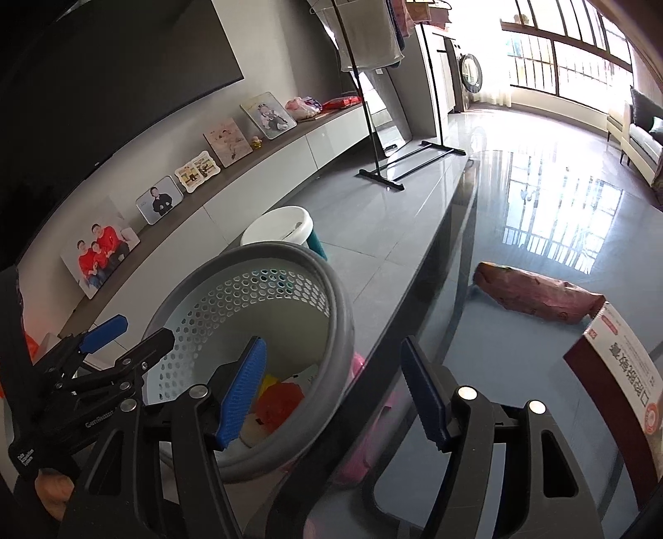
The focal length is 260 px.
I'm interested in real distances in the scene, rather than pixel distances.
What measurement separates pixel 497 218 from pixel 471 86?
2801 mm

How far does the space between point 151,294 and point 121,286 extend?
0.372ft

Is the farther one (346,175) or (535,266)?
(346,175)

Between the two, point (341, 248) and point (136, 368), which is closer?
point (136, 368)

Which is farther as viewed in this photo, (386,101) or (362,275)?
(386,101)

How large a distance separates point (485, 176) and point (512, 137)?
6.288 ft

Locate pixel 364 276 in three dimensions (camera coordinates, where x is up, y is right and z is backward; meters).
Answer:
(0.023, 0.108, -0.858)

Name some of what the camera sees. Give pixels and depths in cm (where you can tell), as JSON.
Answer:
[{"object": "crumpled pink-brown bag", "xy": [538, 297], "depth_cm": 15.1}, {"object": "red-and-white box", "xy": [622, 373]}, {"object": "glass table", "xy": [517, 373]}]

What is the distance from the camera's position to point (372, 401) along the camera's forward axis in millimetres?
173

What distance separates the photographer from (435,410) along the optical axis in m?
0.07

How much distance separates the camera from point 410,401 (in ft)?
0.54

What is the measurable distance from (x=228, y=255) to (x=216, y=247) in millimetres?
601

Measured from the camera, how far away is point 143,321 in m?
0.67

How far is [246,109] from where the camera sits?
912 millimetres

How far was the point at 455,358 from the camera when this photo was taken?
0.17 metres

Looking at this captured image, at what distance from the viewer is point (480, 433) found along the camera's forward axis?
0.177 ft

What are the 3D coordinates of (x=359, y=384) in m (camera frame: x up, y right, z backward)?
(-0.077, 0.020, -0.185)

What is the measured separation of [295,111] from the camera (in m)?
1.06
